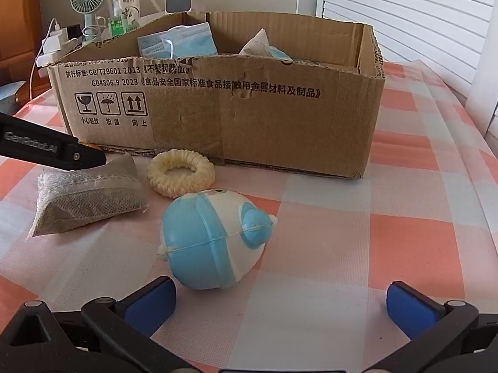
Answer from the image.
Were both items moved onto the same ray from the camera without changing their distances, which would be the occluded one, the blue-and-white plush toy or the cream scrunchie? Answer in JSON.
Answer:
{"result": "the cream scrunchie"}
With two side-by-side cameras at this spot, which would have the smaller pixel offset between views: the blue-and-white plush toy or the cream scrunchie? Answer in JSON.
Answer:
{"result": "the cream scrunchie"}
